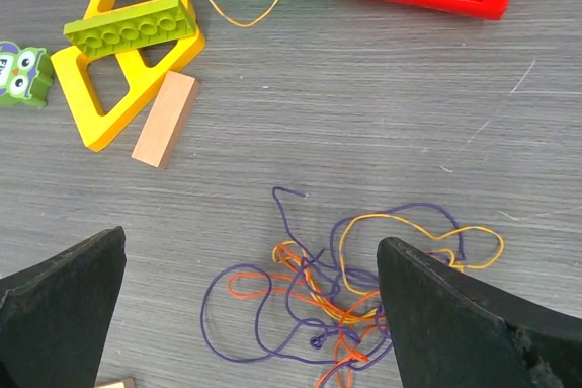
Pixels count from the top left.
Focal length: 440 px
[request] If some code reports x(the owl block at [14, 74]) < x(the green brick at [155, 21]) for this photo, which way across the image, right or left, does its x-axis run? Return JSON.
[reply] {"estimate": "right"}
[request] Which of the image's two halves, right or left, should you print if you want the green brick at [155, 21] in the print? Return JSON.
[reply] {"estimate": "left"}
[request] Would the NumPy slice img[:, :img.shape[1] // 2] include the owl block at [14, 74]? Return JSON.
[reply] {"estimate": "yes"}
